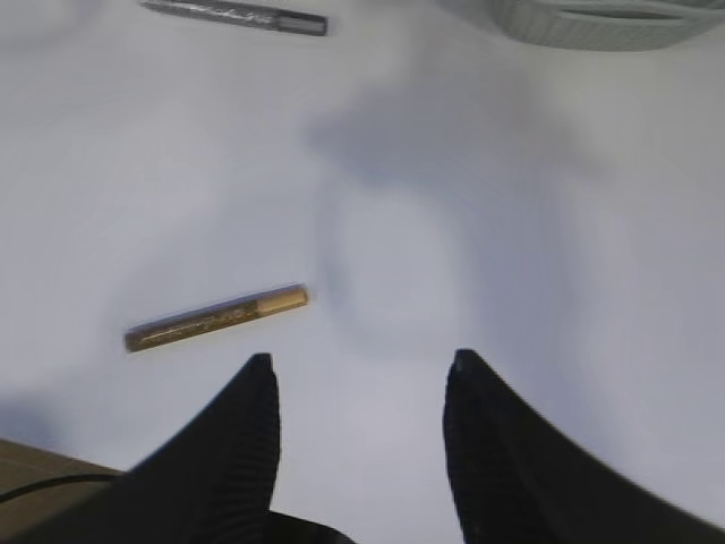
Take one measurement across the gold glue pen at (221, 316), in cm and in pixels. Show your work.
Real span ≈ 13.0 cm
Edge pixels: (126, 342), (307, 293)
Span in the image = sqrt((307 - 126)^2 + (342 - 293)^2) = 188 px
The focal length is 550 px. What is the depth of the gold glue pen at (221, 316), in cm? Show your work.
Distance from the camera = focal length * real span / span in the image = 550 * 13.0 / 188 = 38.0 cm
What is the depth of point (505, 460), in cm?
8.0
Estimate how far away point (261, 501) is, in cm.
10.1
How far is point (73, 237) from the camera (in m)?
0.397
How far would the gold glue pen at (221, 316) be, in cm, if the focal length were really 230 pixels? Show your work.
Distance from the camera = focal length * real span / span in the image = 230 * 13.0 / 188 = 15.9 cm
